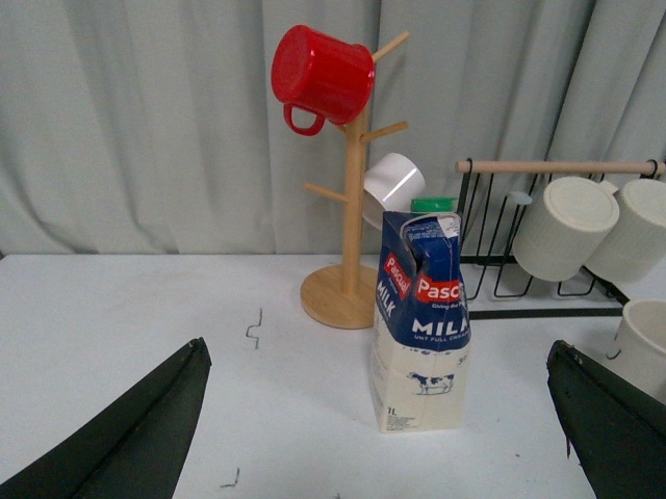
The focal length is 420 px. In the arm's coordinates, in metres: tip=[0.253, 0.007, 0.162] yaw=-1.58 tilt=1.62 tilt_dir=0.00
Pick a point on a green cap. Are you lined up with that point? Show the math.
Green cap: at (435, 207)
Spot straight below the gripper: below the image
Error right in the image ≈ 0.065 m
Error up in the image ≈ 0.197 m
Image right, in the arm's axes = (cos(yaw), sin(yaw)) = (cos(-1.58), sin(-1.58)) = (-0.009, -1.000)
Image up, in the arm's axes = (-sin(yaw), cos(yaw)) = (1.000, -0.009)
Move = error right × image right + error up × image up = 0.065 × (-0.009, -1.000) + 0.197 × (1.000, -0.009) = (0.196, -0.067) m
Target = tip + move = (0.253, 0.007) + (0.196, -0.067) = (0.449, -0.060) m
Length of the move = √(0.196² + (-0.067)²) = 0.207 m
Lined up (within 0.02 m)? 0.207 ≥ 0.02, so no
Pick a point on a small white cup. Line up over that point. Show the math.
Small white cup: at (393, 181)
Spot straight below the gripper: below the image
Error right in the image ≈ 0.062 m
Error up in the image ≈ 0.371 m
Image right, in the arm's axes = (cos(yaw), sin(yaw)) = (cos(-1.58), sin(-1.58)) = (-0.009, -1.000)
Image up, in the arm's axes = (-sin(yaw), cos(yaw)) = (1.000, -0.009)
Move = error right × image right + error up × image up = 0.062 × (-0.009, -1.000) + 0.371 × (1.000, -0.009) = (0.370, -0.065) m
Target = tip + move = (0.253, 0.007) + (0.370, -0.065) = (0.623, -0.058) m
Length of the move = √(0.370² + (-0.065)²) = 0.376 m
Lined up to begin with (within 0.02 m)? 0.376 ≥ 0.02, so no
